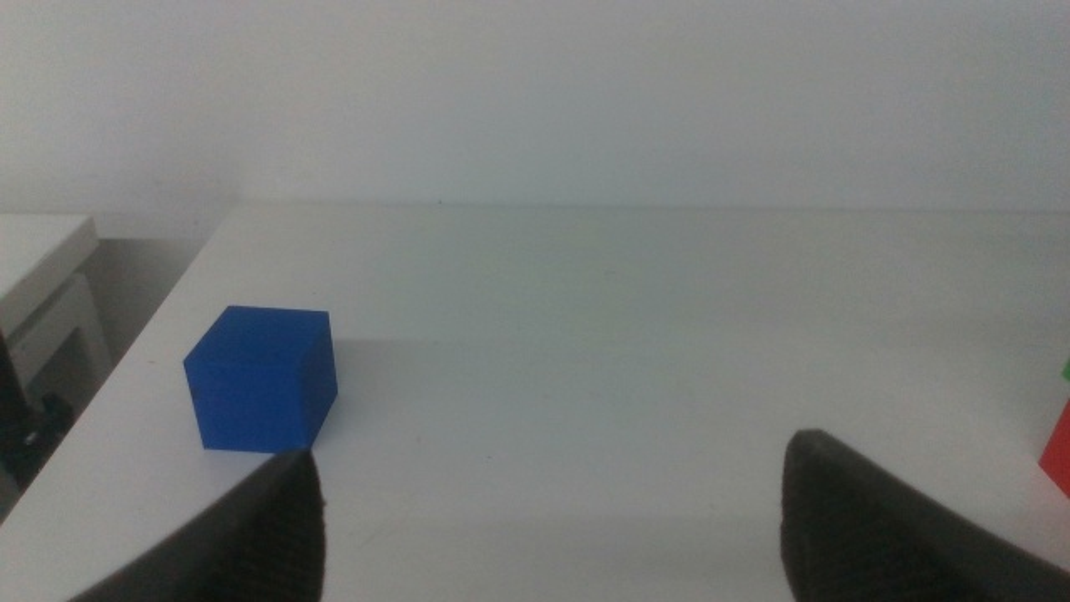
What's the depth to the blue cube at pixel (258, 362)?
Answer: 34.1 cm
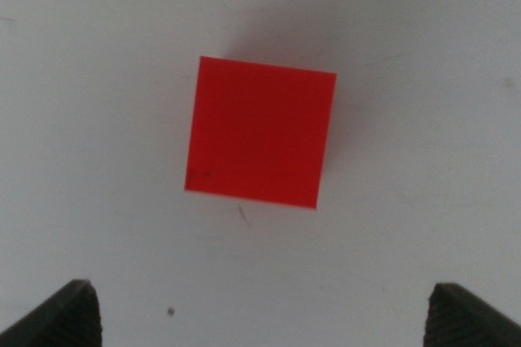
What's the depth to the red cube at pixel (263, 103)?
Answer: 19.0 cm
